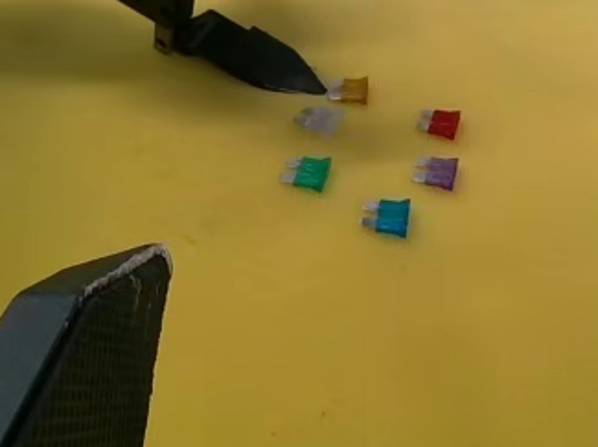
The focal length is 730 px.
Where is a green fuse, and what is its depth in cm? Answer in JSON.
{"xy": [308, 173], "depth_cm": 31.0}
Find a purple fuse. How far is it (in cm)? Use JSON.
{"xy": [438, 173], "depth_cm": 32.4}
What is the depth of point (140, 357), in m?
0.091
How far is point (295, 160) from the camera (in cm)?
31.8
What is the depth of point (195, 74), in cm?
35.8
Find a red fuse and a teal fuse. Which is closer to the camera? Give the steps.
Red fuse: at (444, 124), depth ≈ 35.1 cm
Teal fuse: at (385, 216), depth ≈ 29.7 cm
Compare the depths: 29.7 < 35.1
Closer to the camera: teal fuse
